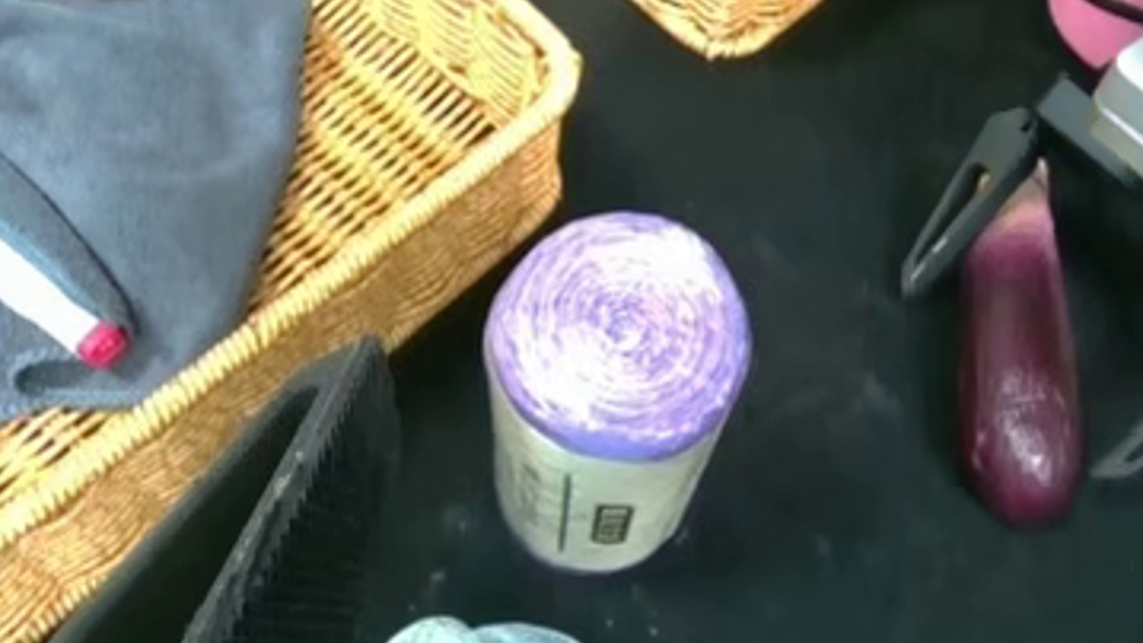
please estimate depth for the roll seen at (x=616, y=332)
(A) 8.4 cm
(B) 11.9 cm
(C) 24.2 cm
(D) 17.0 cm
C
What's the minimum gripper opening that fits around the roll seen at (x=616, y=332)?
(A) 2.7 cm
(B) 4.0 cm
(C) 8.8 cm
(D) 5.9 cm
D
